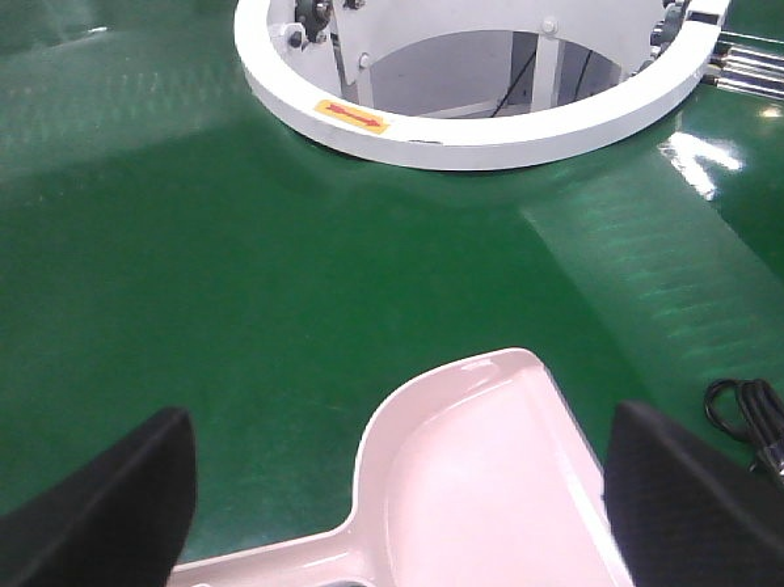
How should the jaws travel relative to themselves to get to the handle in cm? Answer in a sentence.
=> In the tool frame, the handle is offset from the fingertips by 8 centimeters to the left, 19 centimeters down and 16 centimeters forward.
